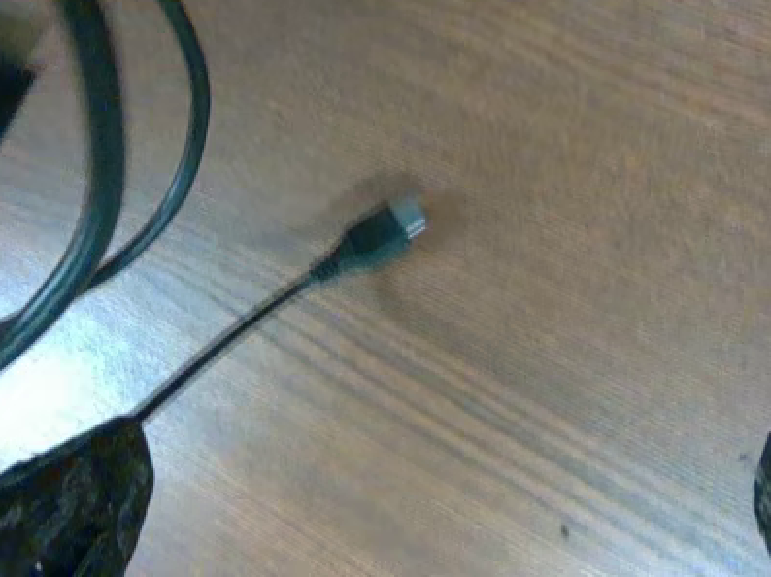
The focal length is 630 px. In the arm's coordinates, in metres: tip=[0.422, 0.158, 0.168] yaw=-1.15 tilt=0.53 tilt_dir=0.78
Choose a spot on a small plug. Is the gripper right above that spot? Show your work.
Small plug: pixel (397, 228)
Spot straight below the gripper: (543, 334)
Offset right in the picture ≈ -0.063 m
Offset up in the picture ≈ 0.045 m
Picture right, in the arm's axes = (cos(yaw), sin(yaw)) = (cos(-1.15), sin(-1.15)) = (0.408, -0.913)
Picture up, in the arm's axes = (-sin(yaw), cos(yaw)) = (0.913, 0.408)
Move = offset right * picture right + offset up * picture up = -0.063 * (0.408, -0.913) + 0.045 * (0.913, 0.408) = (0.015, 0.076) m
Target = tip + move = (0.422, 0.158) + (0.015, 0.076) = (0.437, 0.234) m
Length of the move = sqrt(0.015^2 + 0.076^2) = 0.077 m
Lined up (within 0.02 m)? 0.077 >= 0.02, so no
